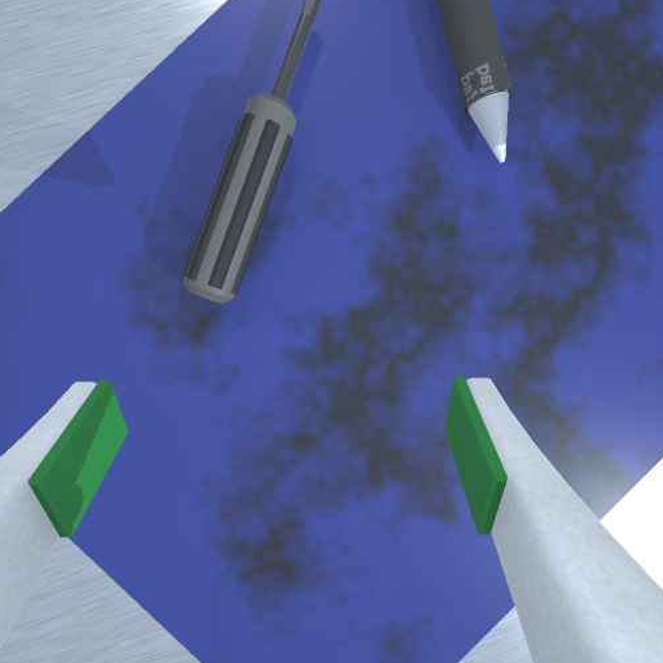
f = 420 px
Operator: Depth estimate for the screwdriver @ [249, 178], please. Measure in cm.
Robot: 15.0 centimeters
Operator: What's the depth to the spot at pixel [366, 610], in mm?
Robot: 183 millimeters
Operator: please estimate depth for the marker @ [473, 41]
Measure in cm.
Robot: 15.7 centimeters
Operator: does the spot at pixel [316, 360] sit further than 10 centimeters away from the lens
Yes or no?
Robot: yes
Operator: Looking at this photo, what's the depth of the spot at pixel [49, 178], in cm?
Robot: 16.5 centimeters
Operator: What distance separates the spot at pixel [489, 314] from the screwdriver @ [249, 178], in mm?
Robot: 111 millimeters
